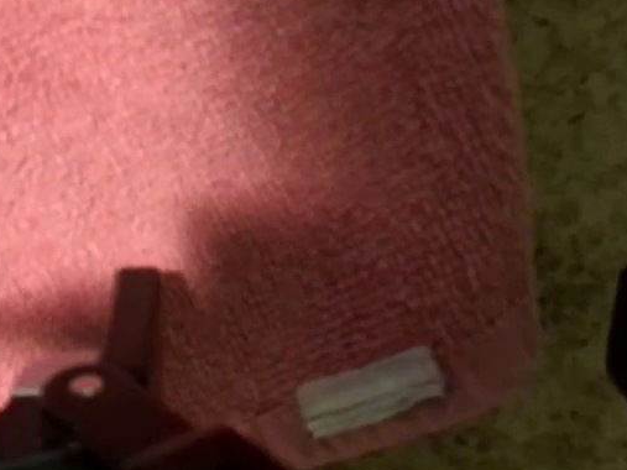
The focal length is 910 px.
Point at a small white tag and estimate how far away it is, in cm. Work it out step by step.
Location: (372, 393)
Edges: (363, 366), (382, 423)
Apparent size = sqrt((382 - 363)**2 + (423 - 366)**2) = 60 px
True size ~ 1.0 cm
Depth = focal length * true size / apparent size = 910 * 1.0 / 60 = 15.2 cm
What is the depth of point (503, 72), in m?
0.160
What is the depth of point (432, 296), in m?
0.162
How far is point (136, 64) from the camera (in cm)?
16.7
